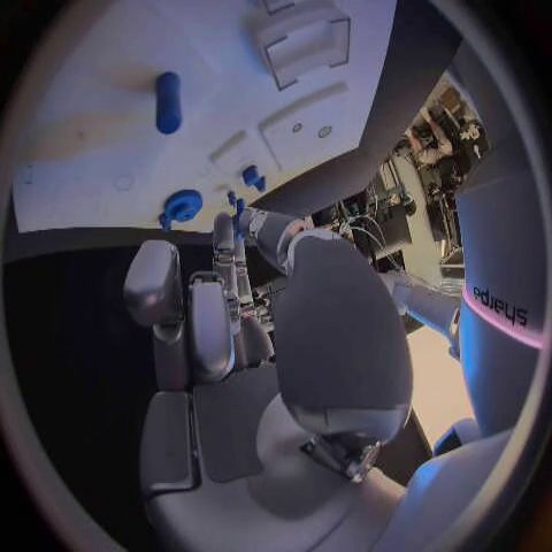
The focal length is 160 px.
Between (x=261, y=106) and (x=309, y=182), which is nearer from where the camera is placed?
(x=261, y=106)

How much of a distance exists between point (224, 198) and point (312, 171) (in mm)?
187

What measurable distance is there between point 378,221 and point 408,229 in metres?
0.325

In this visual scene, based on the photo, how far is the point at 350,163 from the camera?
0.308 meters

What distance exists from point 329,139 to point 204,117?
188mm

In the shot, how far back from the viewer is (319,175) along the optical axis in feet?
1.050

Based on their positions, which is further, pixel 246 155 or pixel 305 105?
pixel 246 155

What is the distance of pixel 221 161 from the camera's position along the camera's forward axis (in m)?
0.170

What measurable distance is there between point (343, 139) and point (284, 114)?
136mm

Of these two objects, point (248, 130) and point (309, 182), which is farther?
point (309, 182)

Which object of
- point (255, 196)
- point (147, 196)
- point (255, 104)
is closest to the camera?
point (255, 104)

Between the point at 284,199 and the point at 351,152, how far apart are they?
0.630 ft

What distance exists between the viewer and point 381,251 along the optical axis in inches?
52.27

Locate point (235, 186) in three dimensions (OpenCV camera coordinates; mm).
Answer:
(-61, -118, 238)

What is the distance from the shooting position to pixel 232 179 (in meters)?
0.217

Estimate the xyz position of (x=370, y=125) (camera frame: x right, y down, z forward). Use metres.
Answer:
(0.172, -0.208, 0.186)

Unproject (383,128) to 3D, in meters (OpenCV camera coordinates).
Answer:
(0.209, -0.221, 0.193)

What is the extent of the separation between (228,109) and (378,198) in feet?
5.086

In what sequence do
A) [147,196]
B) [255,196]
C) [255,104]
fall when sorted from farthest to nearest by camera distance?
[255,196] > [147,196] > [255,104]

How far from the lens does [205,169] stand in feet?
0.556

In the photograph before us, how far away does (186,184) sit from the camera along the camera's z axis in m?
0.176

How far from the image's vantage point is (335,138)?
200 mm

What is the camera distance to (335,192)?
47.8cm
